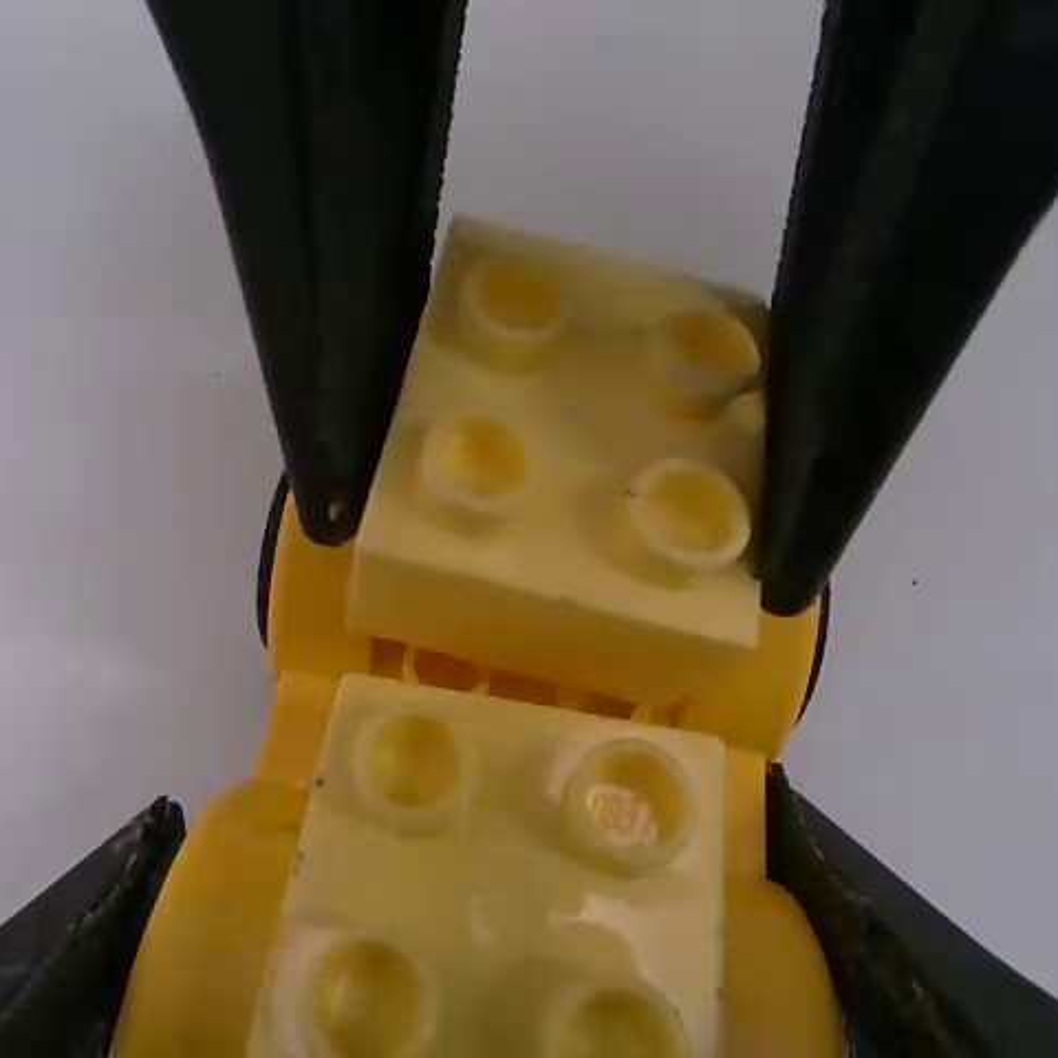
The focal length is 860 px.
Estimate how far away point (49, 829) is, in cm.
10.2
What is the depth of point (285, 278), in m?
0.064
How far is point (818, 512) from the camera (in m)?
0.068
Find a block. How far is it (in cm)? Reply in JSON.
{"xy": [503, 891], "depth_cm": 6.0}
